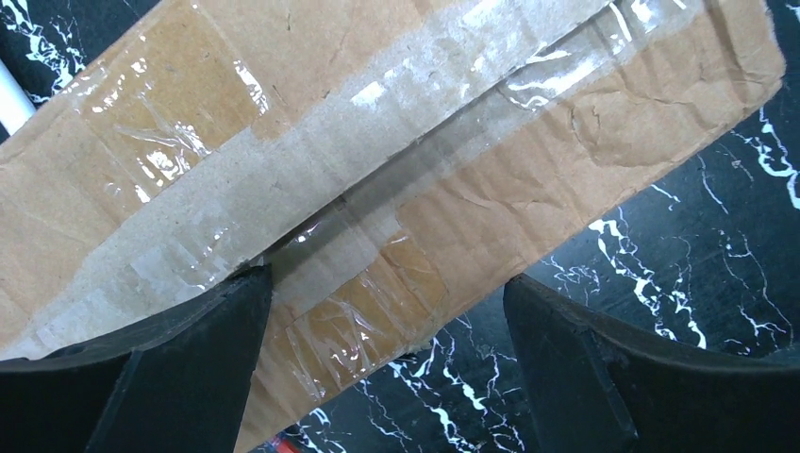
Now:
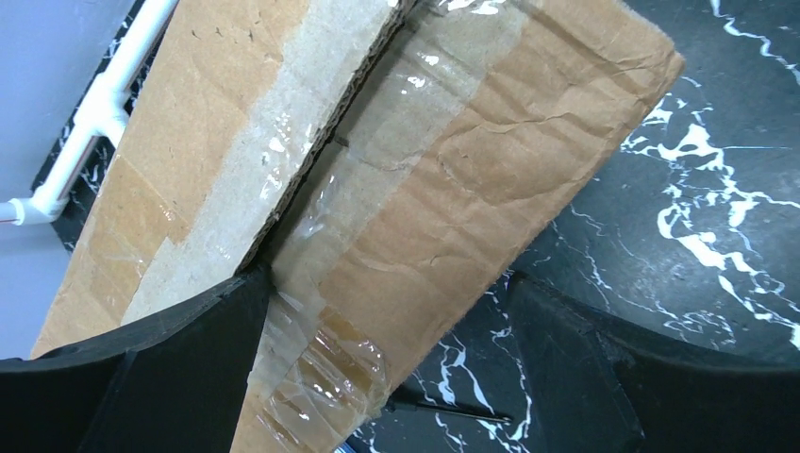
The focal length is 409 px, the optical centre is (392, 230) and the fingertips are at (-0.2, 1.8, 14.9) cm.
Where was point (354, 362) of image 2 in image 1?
[411, 293]
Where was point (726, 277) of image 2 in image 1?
[603, 240]
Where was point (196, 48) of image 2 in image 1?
out of view
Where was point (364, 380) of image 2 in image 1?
[419, 311]
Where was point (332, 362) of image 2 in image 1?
[387, 290]
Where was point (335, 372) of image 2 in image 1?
[387, 300]
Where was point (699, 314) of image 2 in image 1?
[579, 268]
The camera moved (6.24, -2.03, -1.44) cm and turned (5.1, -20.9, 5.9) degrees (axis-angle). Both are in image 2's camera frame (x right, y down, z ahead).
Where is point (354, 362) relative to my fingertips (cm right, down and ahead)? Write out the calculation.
Same point in image 1: (411, 293)
Lens distortion: small
Corrected for the turn = (411, 293) rotated by (-5.1, 20.9, -5.9) degrees = (582, 328)
Parallax in x = 582 - 354 = 228 px
Pixels from centre = 582 - 392 = 190 px
Depth = (focal length * move right - pixels from centre * move ahead) / parallax = (409 * 6.24 - 190 * (-1.44)) / 228 = (2552.16 - (-273.6)) / 228 = 2825.76 / 228 = 12.4 cm
Right of the camera = (x - centre x) * depth / focal length = (354 - 392) * 12.4 / 409 = -1.2 cm
Down from the camera = (y - centre y) * depth / focal length = (362 - 230) * 12.4 / 409 = 4.0 cm
Offset = (right, down, depth) - fingertips = (-1.2, 4.0, 12.4) - (-0.2, 1.8, 14.9) = (-1.0, 2.2, -2.5) cm
Is that point where the fingertips would close? maybe
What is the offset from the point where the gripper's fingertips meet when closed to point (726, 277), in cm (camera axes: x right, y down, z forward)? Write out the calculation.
Same point in image 1: (603, 240)
Lens distortion: small
Corrected for the turn = (603, 240) rotated by (-5.1, 20.9, -5.9) degrees = (853, 248)
Parallax in x = 853 - 726 = 127 px
Pixels from centre = 853 - 392 = 461 px
Depth = (focal length * move right - pixels from centre * move ahead) / parallax = (409 * 6.24 - 461 * (-1.44)) / 127 = (2552.16 - (-663.84)) / 127 = 3216 / 127 = 25.3 cm
Right of the camera ≈ 21.0 cm
Down from the camera ≈ 3.0 cm
Offset = (right, down, depth) - fingertips = (21.0, 3.0, 25.3) - (-0.2, 1.8, 14.9) = (21.2, 1.2, 10.4) cm
Is that point where the fingertips would close? no
